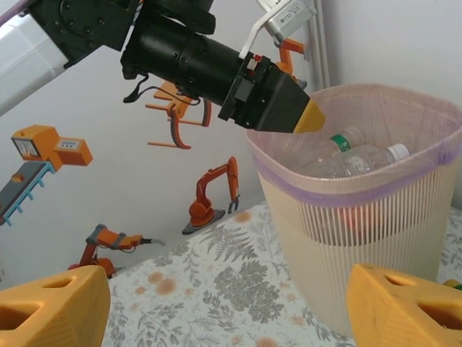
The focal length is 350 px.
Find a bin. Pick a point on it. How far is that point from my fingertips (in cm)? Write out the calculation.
Where the fingertips would meet: at (228, 282), depth ~ 9.4 cm
Bin: at (366, 210), depth ~ 37.6 cm
Ahead = object depth - fingertip depth = 37.6 - 9.4 = 28.2 cm
Right of the fingertips ~ 15.2 cm
Down from the fingertips ~ 2.5 cm
Total distance = sqrt(ahead**2 + right**2 + down**2) = sqrt(28.2**2 + 15.2**2 + 2.5**2) = 32.1 cm
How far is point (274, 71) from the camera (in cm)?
31.0
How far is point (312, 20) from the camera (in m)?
0.81
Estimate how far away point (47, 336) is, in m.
0.06
